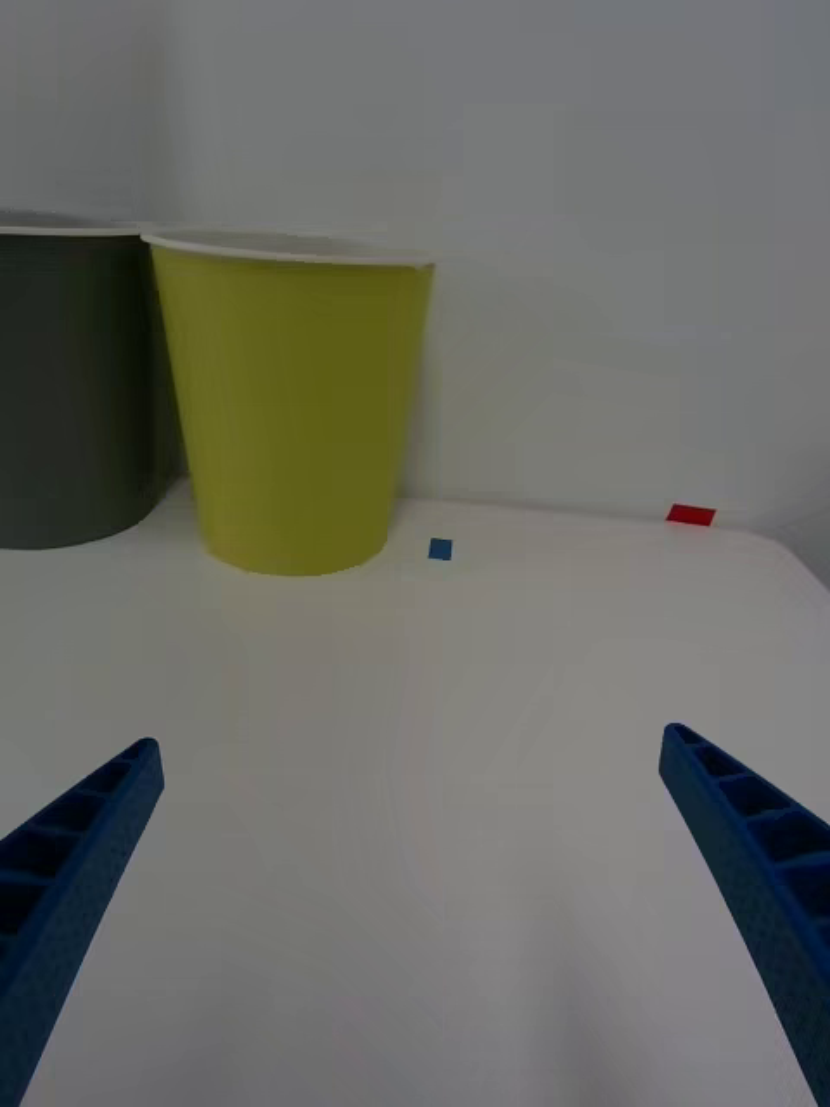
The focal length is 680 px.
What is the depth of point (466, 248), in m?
0.55
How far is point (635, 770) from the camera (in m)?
0.35
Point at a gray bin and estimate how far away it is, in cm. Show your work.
Position in the image: (87, 417)
Opposite edges: (90, 227), (90, 538)
Apparent span = 538 − 227 = 311 px
Actual span ≈ 23.6 cm
Depth = focal length × actual span / apparent span = 680 × 23.6 / 311 = 51.6 cm
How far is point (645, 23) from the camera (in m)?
0.47
